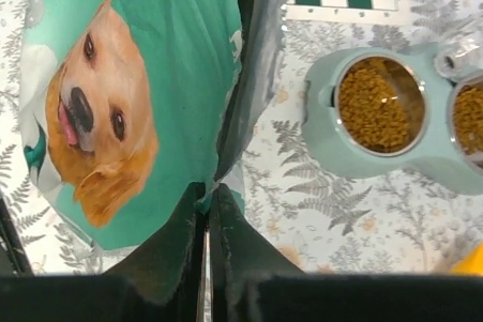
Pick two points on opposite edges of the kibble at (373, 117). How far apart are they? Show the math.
Actual size ≈ 10.8 cm
Edges: (352, 66), (388, 152)
Apparent size = √((388 − 352)² + (152 − 66)²) = 93 px
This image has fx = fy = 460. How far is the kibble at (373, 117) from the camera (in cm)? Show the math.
Distance = focal length × actual size ÷ apparent size = 460 × 10.8 ÷ 93 = 53.4 cm
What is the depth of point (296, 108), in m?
0.55
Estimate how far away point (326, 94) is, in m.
0.52
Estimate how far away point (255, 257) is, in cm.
8.4
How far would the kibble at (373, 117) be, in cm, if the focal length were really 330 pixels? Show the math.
Distance = focal length × actual size ÷ apparent size = 330 × 10.8 ÷ 93 = 38.3 cm
